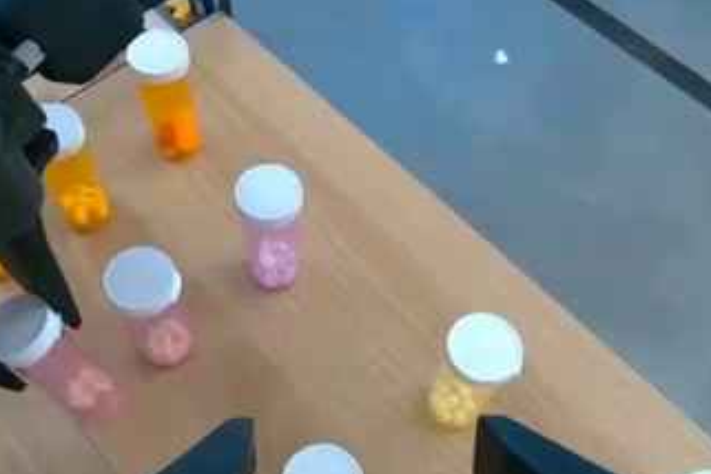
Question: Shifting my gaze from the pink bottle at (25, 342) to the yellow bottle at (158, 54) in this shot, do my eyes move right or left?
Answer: right

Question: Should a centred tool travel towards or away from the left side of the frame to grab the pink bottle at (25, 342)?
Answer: towards

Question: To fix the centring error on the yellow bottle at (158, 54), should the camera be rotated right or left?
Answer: left

